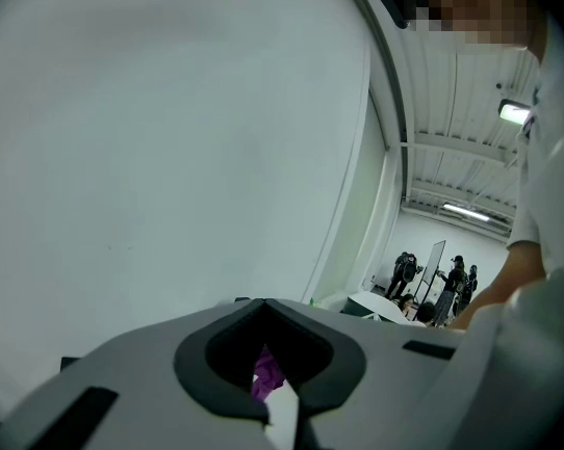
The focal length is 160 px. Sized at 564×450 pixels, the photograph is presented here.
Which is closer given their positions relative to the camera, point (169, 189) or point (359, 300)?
point (169, 189)

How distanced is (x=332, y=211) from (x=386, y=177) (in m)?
1.958

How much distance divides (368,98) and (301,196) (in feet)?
4.812

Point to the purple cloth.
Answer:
[266, 375]

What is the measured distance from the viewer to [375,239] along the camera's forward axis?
6.684 ft

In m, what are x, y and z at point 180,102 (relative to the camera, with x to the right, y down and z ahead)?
(-0.158, -0.201, 0.182)

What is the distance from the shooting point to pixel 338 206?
643mm

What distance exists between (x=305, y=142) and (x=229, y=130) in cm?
23.2

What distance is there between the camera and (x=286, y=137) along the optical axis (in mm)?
361

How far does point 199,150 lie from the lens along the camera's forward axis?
231 millimetres

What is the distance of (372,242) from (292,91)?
2.186 meters

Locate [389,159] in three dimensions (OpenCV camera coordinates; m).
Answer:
(1.554, -0.923, 1.960)

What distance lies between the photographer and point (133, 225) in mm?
183

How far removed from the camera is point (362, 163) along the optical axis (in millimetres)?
1278

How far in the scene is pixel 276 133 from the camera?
0.335 metres

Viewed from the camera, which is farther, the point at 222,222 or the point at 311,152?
the point at 311,152

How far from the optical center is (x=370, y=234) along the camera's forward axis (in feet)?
6.754

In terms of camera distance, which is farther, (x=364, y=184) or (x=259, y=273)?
(x=364, y=184)
